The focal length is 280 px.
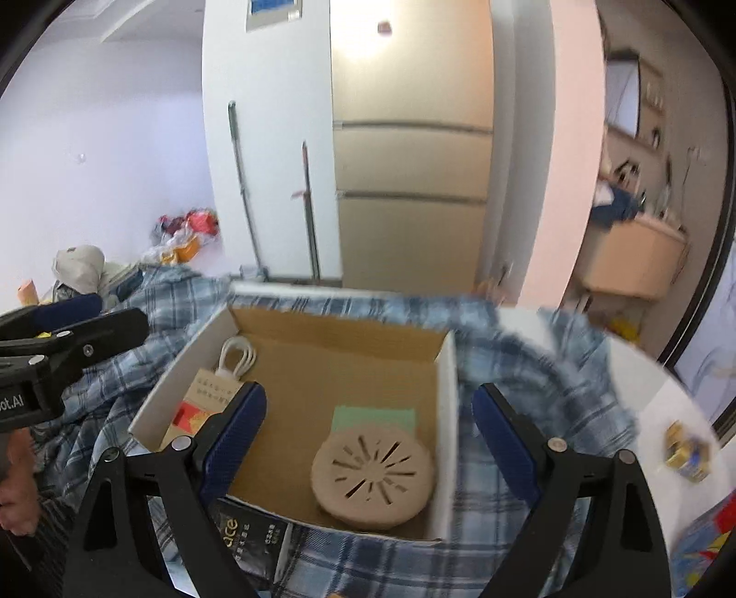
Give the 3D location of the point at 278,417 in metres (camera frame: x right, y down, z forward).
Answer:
(-0.077, 0.096, 0.226)

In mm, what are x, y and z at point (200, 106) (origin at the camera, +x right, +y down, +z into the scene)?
(-1920, -2314, 2224)

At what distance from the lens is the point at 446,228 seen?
937mm

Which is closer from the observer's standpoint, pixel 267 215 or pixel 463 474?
pixel 463 474

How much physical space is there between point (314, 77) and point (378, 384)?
1.479m

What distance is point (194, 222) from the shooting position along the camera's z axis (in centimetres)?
237.5

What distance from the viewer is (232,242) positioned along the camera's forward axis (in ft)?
5.547

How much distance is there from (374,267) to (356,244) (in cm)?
11.4

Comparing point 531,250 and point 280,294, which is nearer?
point 280,294

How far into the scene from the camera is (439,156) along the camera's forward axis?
0.798 m

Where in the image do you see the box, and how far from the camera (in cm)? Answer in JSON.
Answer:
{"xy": [449, 414], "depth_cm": 19.0}

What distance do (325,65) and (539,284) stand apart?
1462mm

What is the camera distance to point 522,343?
0.819ft

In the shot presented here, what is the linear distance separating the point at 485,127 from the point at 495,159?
58.0 centimetres

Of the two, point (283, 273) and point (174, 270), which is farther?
point (283, 273)

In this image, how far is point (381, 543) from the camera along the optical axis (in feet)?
0.465

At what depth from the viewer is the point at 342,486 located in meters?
0.154

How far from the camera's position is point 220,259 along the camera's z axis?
2.178 m
